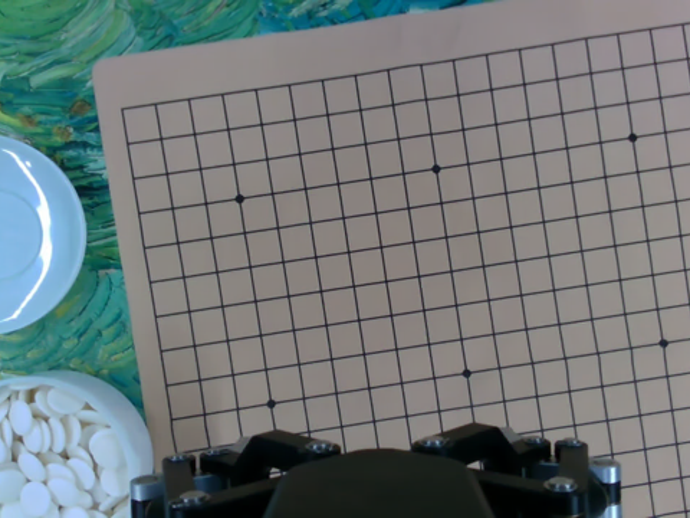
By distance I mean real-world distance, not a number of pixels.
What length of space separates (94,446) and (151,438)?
0.047 meters

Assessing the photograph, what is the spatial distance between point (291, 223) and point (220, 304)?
0.073m

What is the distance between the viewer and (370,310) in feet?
1.462

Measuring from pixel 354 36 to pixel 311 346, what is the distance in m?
0.213

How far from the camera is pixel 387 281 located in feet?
1.460

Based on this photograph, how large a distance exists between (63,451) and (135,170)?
18.6cm

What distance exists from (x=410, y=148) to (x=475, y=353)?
0.484 ft

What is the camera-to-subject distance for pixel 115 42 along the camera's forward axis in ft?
1.478

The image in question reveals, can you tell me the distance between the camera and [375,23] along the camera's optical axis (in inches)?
17.48

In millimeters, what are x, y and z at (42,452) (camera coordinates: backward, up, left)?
(-410, -119, 186)

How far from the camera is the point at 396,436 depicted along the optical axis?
44.5cm

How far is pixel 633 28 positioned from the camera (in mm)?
437

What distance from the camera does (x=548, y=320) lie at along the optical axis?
0.441 metres

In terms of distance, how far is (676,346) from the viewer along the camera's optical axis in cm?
43.7

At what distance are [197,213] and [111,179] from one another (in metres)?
0.062

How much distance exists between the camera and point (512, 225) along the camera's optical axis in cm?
44.2

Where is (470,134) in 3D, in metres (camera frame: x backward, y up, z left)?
(-0.442, 0.085, -0.086)

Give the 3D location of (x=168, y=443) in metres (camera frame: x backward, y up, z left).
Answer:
(-0.451, -0.126, 0.120)
